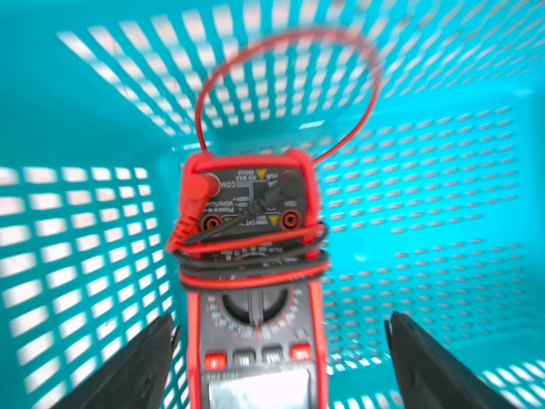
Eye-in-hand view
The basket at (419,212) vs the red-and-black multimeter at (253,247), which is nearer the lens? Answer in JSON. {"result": "red-and-black multimeter"}
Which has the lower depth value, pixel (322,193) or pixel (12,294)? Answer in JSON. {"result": "pixel (12,294)"}
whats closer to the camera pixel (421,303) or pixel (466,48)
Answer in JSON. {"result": "pixel (466,48)"}
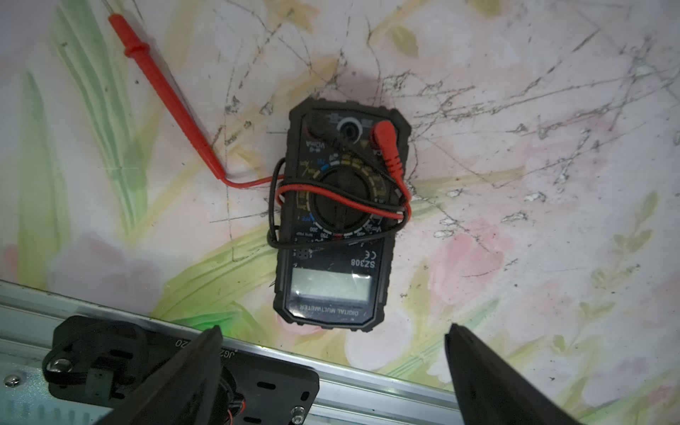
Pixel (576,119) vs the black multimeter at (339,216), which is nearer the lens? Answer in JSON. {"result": "black multimeter at (339,216)"}
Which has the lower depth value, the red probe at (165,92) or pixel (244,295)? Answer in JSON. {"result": "red probe at (165,92)"}
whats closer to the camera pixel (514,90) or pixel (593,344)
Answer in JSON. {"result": "pixel (514,90)"}
